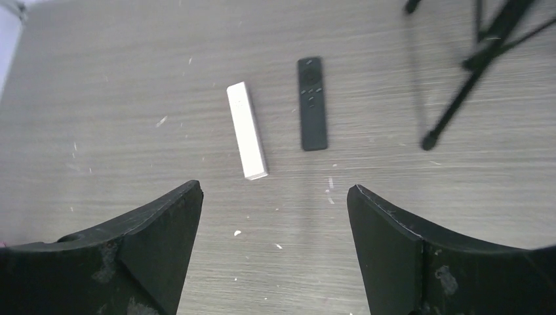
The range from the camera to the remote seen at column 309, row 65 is 17.4 in.
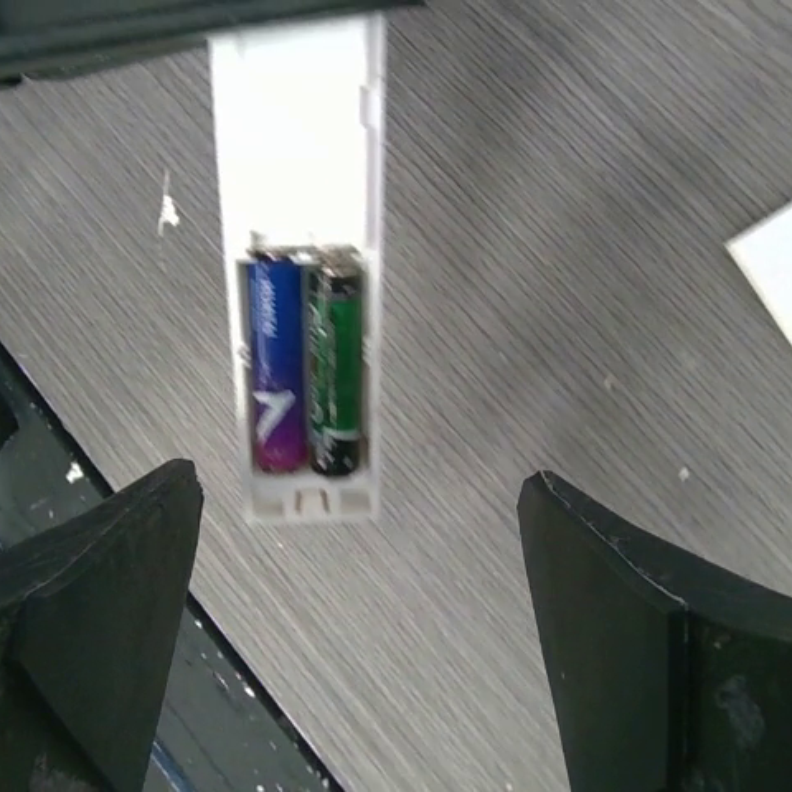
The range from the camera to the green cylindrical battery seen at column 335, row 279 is 5.2 in.
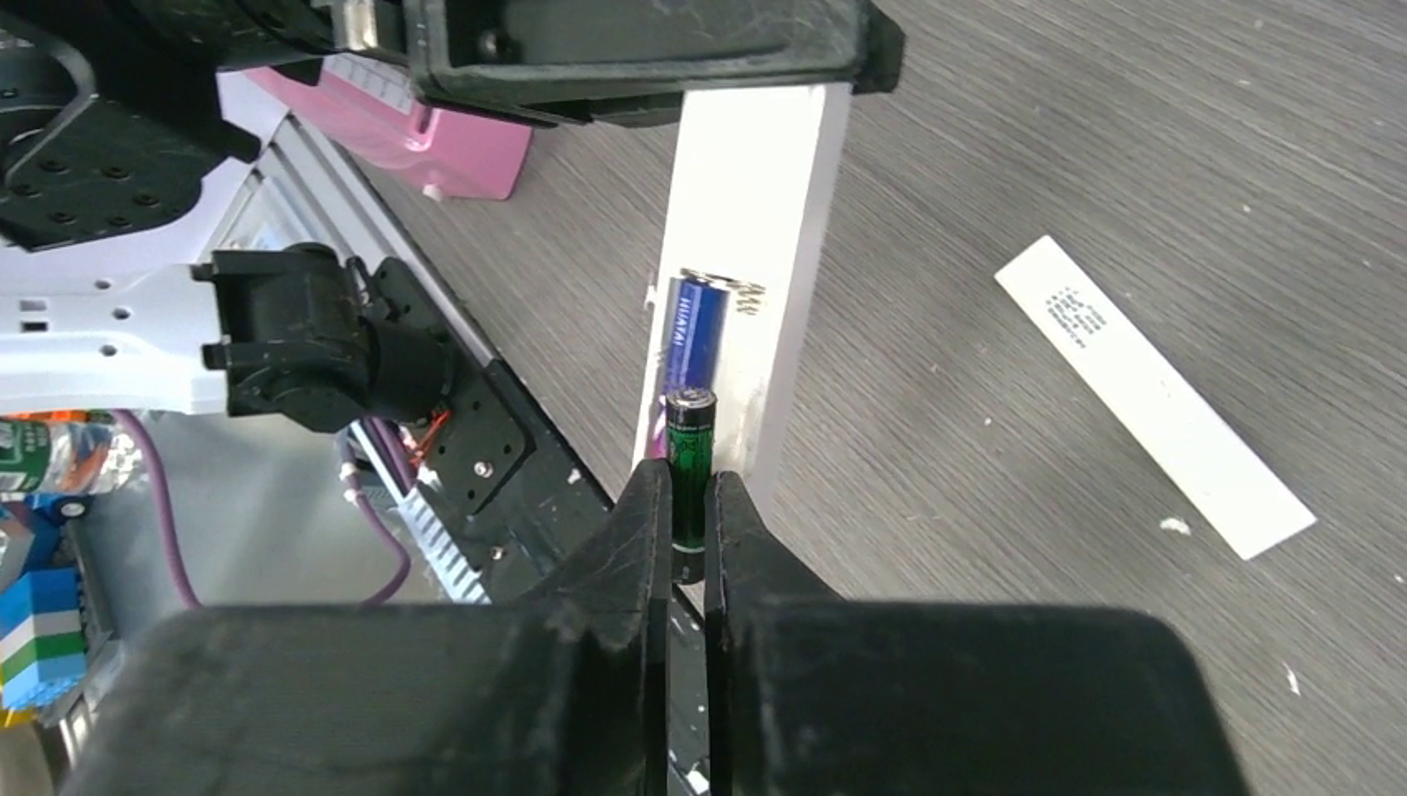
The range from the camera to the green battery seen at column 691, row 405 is 5.1 in.
